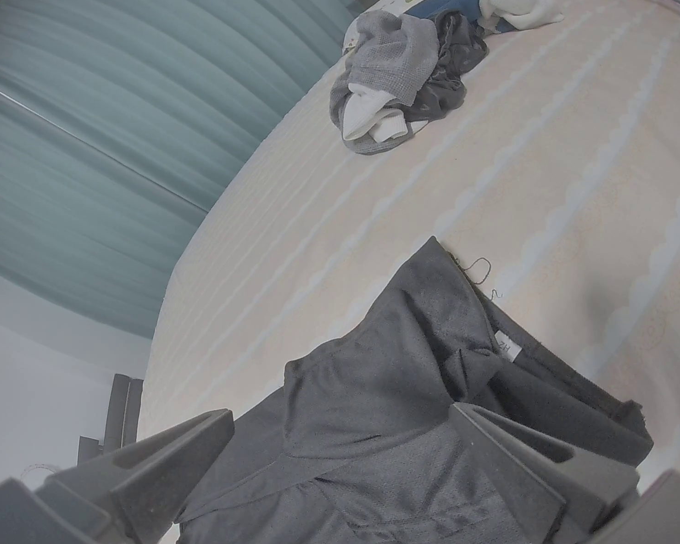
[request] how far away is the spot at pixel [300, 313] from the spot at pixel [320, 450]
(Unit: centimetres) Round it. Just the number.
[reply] 15
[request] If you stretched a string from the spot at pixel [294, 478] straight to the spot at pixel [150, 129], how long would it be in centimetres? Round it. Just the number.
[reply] 164
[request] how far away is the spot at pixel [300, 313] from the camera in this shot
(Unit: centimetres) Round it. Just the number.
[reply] 28
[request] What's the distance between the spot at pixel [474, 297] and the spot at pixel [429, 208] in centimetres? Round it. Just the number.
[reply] 11
